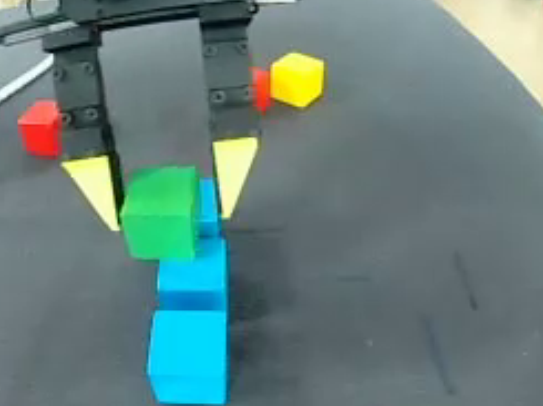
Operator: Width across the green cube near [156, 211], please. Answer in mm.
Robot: Somewhere near 31 mm.
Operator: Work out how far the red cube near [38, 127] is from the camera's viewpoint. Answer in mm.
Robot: I'd estimate 297 mm.
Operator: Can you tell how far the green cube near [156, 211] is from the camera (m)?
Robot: Its depth is about 0.191 m.
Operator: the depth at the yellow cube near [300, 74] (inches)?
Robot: The yellow cube near [300, 74] sits about 12.9 in away.
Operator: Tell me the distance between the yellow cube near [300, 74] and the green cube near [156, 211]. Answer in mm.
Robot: It comes to 202 mm.
